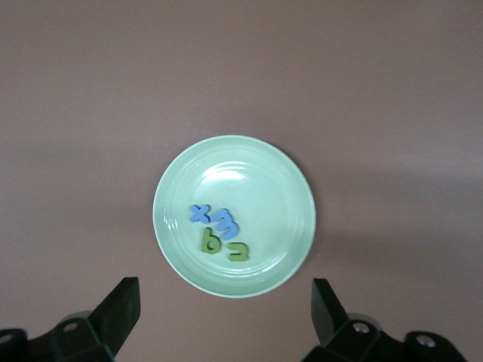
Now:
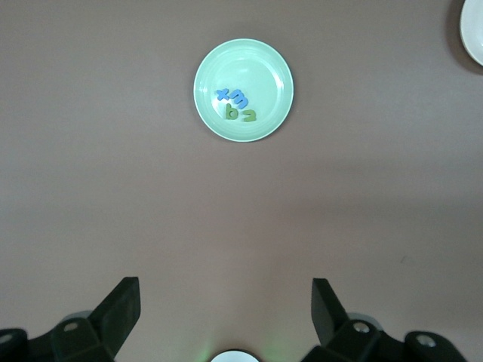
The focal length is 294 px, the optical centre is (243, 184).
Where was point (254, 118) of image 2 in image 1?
[247, 257]
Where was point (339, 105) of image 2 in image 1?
[391, 258]
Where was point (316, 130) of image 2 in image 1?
[347, 291]
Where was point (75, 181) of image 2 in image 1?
out of view
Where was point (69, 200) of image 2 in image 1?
out of view
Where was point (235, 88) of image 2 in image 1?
[221, 207]
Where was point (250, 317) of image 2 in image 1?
out of view
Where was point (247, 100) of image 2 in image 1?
[237, 228]
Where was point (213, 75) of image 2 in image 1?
[189, 181]
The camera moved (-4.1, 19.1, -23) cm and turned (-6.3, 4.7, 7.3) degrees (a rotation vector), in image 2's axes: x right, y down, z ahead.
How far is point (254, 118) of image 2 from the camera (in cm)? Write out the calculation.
In image 1: (247, 257)
Lens distortion: small
With the camera's turn undone = (247, 257) rotated by (6.3, -4.7, -7.3) degrees = (230, 224)
Parallax in y = 224 - 118 = 106 px
Pixels from centre = 224 - 184 = 40 px
Depth = (focal length * move down - pixels from centre * move ahead) / parallax = (294 * 19.1 - 40 * (-23)) / 106 = (5615.4 - (-920)) / 106 = 6535.4 / 106 = 61.7 cm
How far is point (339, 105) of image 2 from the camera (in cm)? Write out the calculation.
In image 1: (391, 258)
Lens distortion: small
With the camera's turn undone = (391, 258) rotated by (6.3, -4.7, -7.3) degrees = (365, 206)
Parallax in y = 206 - 105 = 101 px
Pixels from centre = 206 - 184 = 22 px
Depth = (focal length * move down - pixels from centre * move ahead) / parallax = (294 * 19.1 - 22 * (-23)) / 101 = (5615.4 - (-506)) / 101 = 6121.4 / 101 = 60.6 cm
